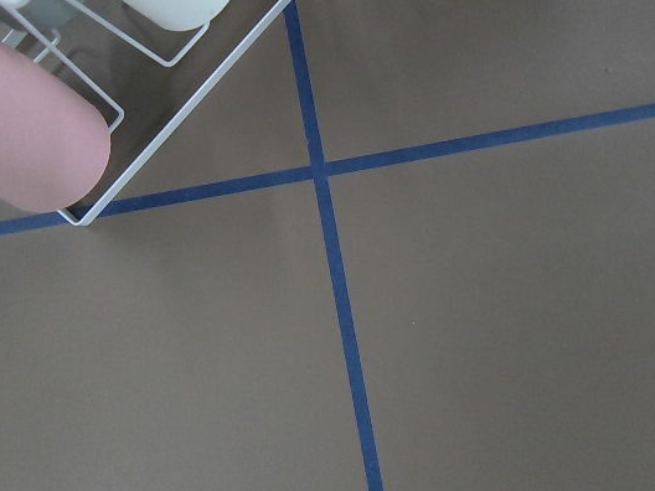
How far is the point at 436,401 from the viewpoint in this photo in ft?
1.302

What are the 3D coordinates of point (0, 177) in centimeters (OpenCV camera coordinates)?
(-17.0, -3.5, 29.5)

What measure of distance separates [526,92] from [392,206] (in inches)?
4.73

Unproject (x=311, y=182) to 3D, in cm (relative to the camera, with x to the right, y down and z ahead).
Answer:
(-1.1, -4.4, 40.0)

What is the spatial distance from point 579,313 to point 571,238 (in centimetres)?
5.0

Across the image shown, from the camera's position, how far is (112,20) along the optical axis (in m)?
0.402

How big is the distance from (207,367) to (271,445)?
0.226 feet

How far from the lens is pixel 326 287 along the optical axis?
399 millimetres

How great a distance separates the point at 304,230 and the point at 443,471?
0.189m

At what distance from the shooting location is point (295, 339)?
399 millimetres

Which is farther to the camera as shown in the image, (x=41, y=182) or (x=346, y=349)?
(x=346, y=349)

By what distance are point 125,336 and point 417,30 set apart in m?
0.295

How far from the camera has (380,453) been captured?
39.8 cm

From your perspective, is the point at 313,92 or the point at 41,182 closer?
the point at 41,182

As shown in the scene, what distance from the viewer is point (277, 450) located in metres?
0.399

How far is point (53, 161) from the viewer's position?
1.009 ft

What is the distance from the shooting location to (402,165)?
0.398m

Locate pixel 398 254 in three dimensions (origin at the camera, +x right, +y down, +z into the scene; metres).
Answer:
(0.049, 0.006, 0.398)

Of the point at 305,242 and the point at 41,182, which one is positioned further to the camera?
the point at 305,242

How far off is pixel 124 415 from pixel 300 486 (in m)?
0.131

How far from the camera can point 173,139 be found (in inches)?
15.87
